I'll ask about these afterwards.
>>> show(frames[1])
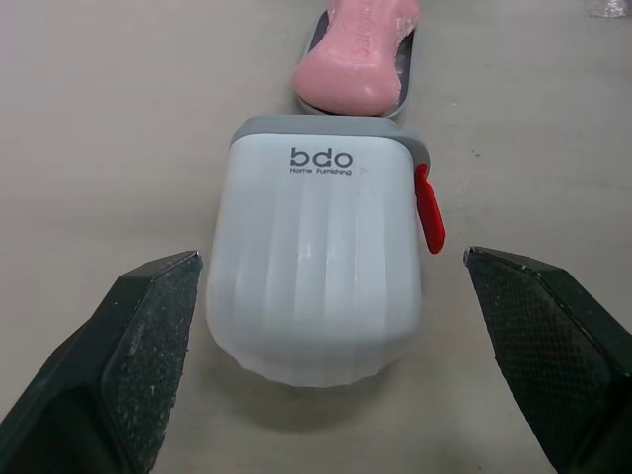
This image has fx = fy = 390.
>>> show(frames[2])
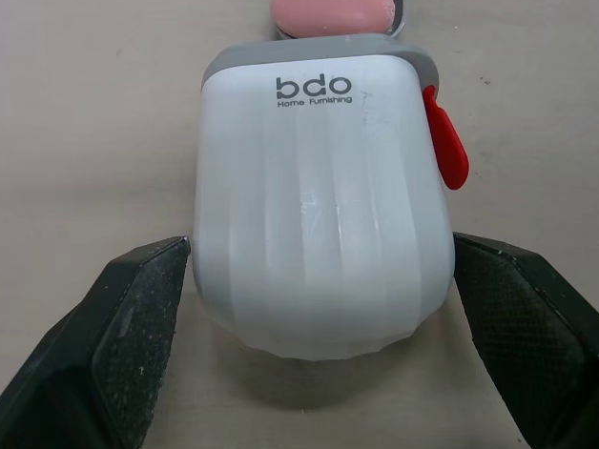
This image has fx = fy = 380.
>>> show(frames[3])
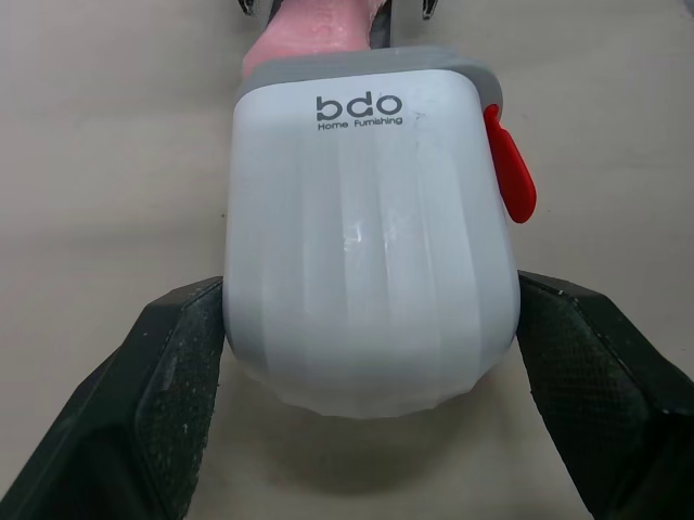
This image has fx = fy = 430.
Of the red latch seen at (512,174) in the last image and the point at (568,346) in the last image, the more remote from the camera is the red latch seen at (512,174) in the last image.
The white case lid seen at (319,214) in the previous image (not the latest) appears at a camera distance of 8cm.
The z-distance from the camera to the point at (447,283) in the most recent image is 8cm.
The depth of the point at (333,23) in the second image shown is 13cm.
